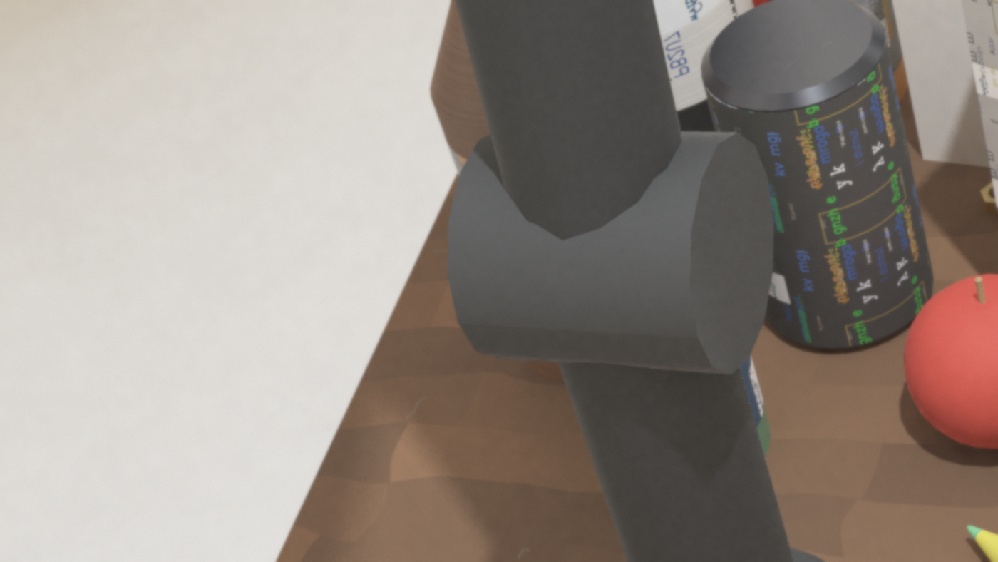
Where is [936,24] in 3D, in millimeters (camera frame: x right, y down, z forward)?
(168, -99, 882)

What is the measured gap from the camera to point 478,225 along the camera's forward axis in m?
0.61

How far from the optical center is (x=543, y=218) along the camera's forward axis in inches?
23.47

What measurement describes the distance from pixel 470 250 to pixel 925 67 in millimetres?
348

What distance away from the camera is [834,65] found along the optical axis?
2.593 ft

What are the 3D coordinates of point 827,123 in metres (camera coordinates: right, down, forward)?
(0.113, -0.054, 0.790)

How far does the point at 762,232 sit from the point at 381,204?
1.49 m

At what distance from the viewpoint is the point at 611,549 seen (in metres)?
0.82

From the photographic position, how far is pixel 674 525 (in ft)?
2.16

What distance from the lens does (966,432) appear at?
0.78 m

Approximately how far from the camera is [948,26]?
0.88 meters

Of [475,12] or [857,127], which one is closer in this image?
[475,12]

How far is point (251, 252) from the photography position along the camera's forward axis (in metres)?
2.10

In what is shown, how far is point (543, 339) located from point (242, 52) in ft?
5.89

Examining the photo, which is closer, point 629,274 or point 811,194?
point 629,274

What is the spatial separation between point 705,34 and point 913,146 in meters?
0.10

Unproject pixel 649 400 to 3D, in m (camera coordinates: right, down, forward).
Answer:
(0.041, 0.033, 0.627)

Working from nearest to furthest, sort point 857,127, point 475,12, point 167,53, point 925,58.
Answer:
point 475,12, point 857,127, point 925,58, point 167,53

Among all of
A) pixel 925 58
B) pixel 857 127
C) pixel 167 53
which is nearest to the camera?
pixel 857 127

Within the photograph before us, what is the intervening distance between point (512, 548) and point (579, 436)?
0.06m

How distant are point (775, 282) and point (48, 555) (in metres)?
1.14

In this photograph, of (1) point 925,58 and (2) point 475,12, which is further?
(1) point 925,58

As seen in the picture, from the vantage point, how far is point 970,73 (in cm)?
89.0
